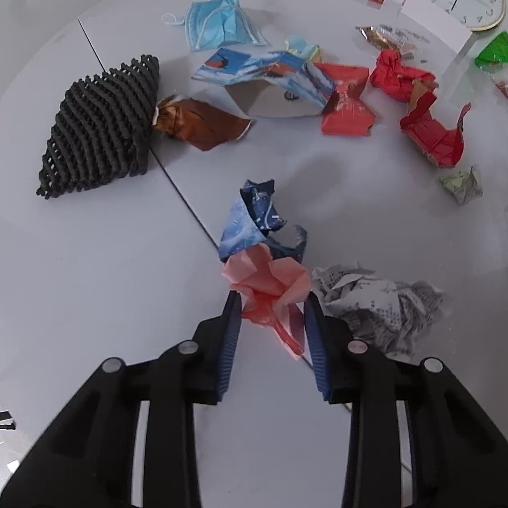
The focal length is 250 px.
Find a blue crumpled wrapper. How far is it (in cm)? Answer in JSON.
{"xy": [255, 219], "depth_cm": 10.6}
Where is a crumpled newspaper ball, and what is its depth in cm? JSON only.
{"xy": [379, 302], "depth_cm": 10.3}
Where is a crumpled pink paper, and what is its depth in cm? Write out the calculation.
Pixel: (270, 282)
Edge pixels: (253, 322), (297, 262)
Apparent size = √((297 - 253)² + (322 - 262)²) = 74 px
Physical size ≈ 3.6 cm
Depth = focal length × physical size / apparent size = 250 × 3.6 / 74 = 12.2 cm
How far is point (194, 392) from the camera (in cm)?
6.3
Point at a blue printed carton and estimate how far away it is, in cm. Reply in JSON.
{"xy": [268, 75], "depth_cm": 14.7}
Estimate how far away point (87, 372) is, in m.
0.11
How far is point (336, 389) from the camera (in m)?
0.06
